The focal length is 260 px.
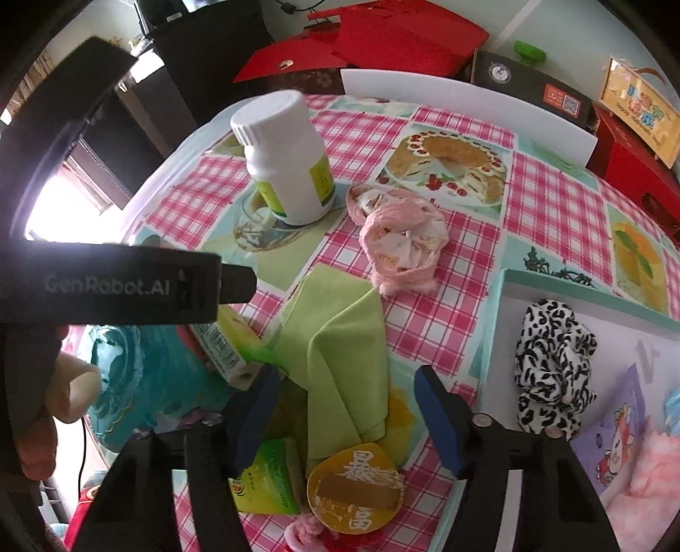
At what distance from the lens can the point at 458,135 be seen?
225 mm

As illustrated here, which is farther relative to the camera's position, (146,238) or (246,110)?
(146,238)

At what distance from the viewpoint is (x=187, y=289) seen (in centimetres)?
6.0

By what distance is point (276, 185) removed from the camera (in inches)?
6.42

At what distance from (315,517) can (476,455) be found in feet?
0.315

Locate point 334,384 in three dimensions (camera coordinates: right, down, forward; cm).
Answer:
(-0.5, 4.6, 13.5)

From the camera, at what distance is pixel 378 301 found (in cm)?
15.9

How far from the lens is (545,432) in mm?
62

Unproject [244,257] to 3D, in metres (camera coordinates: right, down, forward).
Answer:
(-0.084, -0.035, 0.205)

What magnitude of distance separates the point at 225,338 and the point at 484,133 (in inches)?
12.58

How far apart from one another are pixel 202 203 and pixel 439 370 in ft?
0.916

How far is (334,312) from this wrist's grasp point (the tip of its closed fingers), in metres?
0.044

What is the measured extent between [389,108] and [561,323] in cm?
30.4

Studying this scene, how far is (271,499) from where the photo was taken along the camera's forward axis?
0.108 metres

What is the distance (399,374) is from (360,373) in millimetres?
25

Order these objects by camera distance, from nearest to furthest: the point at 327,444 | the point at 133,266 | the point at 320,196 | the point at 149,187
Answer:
the point at 133,266 < the point at 327,444 < the point at 320,196 < the point at 149,187

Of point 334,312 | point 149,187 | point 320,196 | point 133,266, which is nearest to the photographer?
point 133,266

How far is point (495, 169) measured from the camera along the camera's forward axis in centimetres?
20.1

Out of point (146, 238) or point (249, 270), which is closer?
point (249, 270)

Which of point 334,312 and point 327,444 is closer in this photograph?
point 327,444

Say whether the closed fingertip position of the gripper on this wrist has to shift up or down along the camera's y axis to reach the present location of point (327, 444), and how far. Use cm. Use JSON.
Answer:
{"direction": "down", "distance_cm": 4.0}

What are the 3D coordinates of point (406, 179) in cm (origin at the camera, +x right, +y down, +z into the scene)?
(5.5, -10.6, 21.0)

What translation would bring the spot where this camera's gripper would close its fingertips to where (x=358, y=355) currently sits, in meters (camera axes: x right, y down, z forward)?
(0.006, -0.005, 0.014)

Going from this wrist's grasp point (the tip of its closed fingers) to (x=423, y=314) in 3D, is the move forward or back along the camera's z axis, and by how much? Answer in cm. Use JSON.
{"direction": "forward", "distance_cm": 3.1}

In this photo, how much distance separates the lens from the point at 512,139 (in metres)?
0.214

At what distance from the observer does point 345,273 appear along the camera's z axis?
0.576ft

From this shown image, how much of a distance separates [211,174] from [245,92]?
0.441 m
